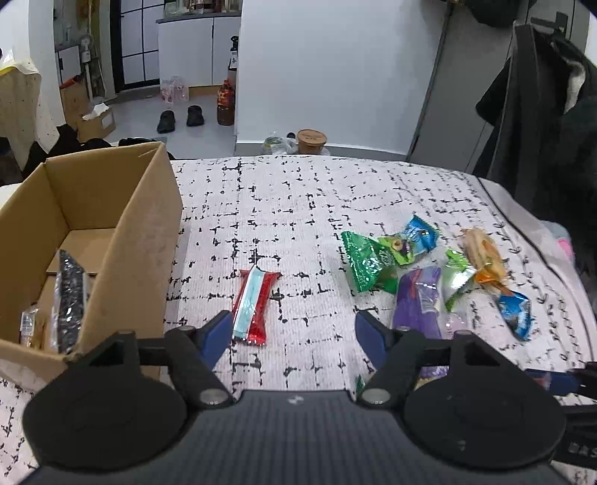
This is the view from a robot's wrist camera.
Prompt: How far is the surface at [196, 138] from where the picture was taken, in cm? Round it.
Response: 144

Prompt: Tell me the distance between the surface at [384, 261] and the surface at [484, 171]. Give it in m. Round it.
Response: 0.50

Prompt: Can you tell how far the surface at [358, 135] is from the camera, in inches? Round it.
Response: 52

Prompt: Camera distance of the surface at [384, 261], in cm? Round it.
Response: 22

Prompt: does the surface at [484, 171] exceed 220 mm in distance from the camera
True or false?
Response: true

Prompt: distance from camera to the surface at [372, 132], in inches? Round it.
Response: 52

